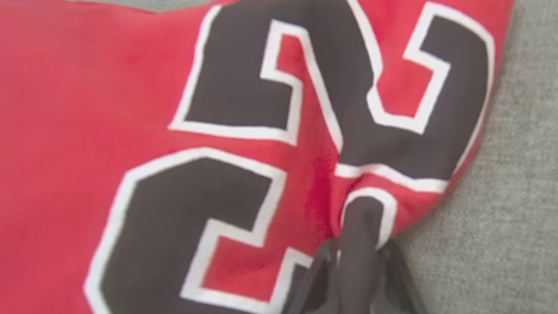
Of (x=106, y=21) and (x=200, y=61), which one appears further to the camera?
(x=106, y=21)

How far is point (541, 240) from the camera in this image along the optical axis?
0.272 feet

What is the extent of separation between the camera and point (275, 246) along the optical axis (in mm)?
96

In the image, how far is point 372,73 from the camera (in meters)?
0.103

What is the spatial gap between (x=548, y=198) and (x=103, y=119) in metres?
0.098

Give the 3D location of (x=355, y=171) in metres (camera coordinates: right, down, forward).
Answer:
(0.016, 0.003, 0.096)

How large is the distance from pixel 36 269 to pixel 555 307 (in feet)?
0.342

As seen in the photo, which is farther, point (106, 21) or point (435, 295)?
point (106, 21)

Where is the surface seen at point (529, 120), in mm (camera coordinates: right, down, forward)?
(58, -10, 101)

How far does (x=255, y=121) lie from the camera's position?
104 mm

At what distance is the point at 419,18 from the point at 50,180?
8.7 centimetres

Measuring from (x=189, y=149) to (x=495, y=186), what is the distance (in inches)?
2.62

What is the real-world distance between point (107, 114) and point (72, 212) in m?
0.023

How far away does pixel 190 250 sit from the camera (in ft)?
0.309

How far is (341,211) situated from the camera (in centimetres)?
9.6

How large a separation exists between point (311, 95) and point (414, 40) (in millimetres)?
26

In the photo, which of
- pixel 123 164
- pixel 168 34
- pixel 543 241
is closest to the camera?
pixel 543 241

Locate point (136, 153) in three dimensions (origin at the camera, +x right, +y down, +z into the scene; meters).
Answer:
(-0.029, 0.000, 0.105)

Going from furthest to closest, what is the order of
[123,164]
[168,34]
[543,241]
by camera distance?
[168,34]
[123,164]
[543,241]

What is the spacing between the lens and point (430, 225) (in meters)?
0.098

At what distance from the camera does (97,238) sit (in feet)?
0.325

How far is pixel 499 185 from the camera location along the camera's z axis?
0.311 feet
